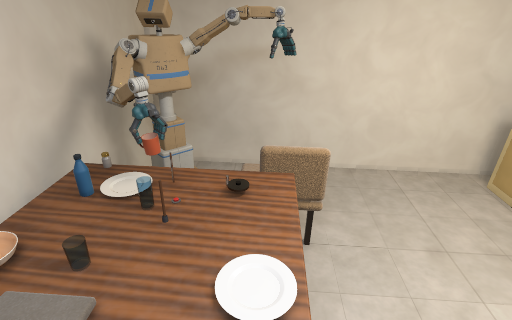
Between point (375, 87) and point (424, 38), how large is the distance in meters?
0.610

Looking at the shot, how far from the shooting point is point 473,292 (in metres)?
1.931

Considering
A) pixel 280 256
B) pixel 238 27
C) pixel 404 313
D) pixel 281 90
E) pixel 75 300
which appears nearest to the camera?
pixel 75 300

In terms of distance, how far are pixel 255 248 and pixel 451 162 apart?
10.412ft

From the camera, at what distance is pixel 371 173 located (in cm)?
338.9

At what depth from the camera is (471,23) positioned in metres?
2.761

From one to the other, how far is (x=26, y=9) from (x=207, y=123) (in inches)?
77.07

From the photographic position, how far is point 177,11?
2.870 meters

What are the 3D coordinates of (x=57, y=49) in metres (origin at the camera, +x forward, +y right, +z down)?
(1.795, -1.214, -0.676)

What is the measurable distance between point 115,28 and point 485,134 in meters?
3.852

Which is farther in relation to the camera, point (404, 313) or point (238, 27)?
point (238, 27)

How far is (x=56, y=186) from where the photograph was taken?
1.564 m

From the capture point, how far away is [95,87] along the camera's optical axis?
2.198 m

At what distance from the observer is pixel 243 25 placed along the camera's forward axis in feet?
9.477

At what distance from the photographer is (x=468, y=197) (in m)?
2.974

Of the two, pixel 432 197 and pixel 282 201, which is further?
pixel 432 197

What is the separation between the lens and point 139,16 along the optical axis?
1.794 meters

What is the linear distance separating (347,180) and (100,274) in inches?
105.96

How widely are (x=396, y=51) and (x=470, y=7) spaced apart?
2.305 feet

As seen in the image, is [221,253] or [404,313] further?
[404,313]

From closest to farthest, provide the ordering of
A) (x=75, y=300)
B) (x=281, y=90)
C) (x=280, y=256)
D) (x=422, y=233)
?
1. (x=75, y=300)
2. (x=280, y=256)
3. (x=422, y=233)
4. (x=281, y=90)

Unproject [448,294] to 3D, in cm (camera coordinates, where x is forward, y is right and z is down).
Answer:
(191.2, 125.5, 87.7)

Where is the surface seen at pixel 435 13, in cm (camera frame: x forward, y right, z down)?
(274.3, 167.9, -137.0)
